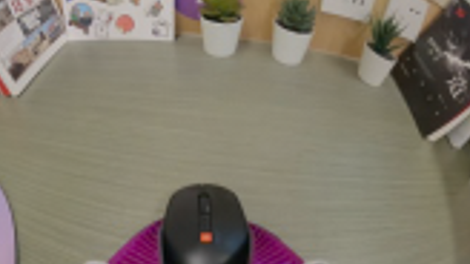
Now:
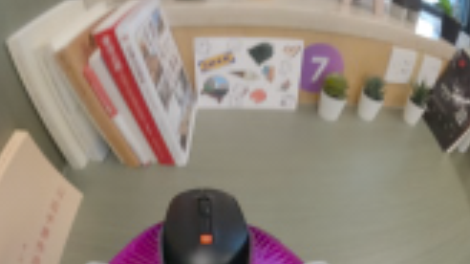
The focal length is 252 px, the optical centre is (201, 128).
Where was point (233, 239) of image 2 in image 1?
on the gripper
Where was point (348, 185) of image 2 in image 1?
[186, 146]
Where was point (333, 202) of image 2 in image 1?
[143, 167]
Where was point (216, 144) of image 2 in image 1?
[55, 76]
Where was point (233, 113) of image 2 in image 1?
[97, 44]
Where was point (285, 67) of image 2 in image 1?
out of view
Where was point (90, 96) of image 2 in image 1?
out of view
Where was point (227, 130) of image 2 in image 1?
[76, 61]
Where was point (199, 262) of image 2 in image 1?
moved
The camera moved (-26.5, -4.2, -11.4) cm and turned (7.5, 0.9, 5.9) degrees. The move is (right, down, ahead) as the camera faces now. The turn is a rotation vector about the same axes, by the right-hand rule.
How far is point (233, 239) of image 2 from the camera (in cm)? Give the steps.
Match in image 1: it moves with the camera, so can't triangulate
Depth by eye ≈ 11.9 cm
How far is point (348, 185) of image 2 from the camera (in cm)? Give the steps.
Match in image 1: (186, 146)
Lens distortion: too large to triangulate
Depth by eye ≈ 36.6 cm
